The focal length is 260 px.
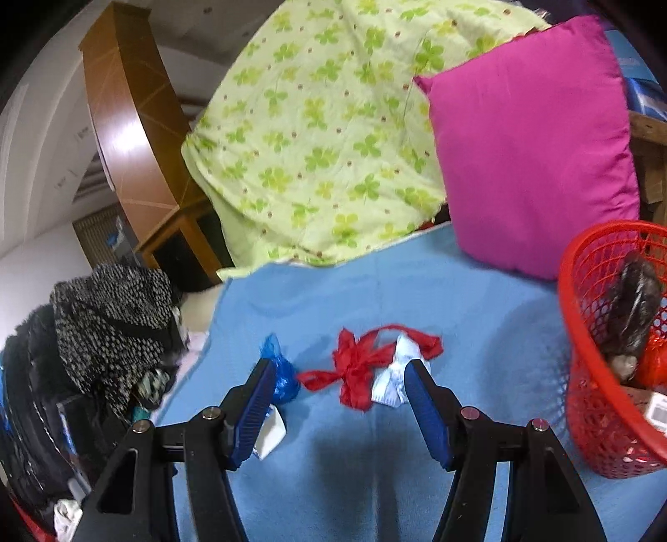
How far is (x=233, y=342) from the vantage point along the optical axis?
618 mm

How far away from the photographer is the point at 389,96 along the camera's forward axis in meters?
0.61

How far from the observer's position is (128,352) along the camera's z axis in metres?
0.56

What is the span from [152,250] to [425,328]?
49.43 inches

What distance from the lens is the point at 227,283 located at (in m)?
0.81

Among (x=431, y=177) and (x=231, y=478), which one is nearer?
(x=231, y=478)

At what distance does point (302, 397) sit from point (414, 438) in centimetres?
18.0

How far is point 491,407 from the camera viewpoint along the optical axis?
0.21 m

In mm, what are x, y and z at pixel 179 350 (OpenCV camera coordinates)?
(-524, 184, 719)

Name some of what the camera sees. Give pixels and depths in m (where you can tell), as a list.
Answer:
- red plastic mesh basket (584,375)
- red ribbon (359,367): 0.306 m

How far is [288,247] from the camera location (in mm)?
971

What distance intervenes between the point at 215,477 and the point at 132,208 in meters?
1.39

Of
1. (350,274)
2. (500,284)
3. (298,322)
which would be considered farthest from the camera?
(350,274)

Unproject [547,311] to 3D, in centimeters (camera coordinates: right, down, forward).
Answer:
(28.1, 2.3, 25.7)

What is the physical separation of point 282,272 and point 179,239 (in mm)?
617

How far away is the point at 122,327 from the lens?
612mm

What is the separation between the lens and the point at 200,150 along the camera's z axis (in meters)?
0.93

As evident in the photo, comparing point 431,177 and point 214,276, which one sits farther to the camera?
point 214,276
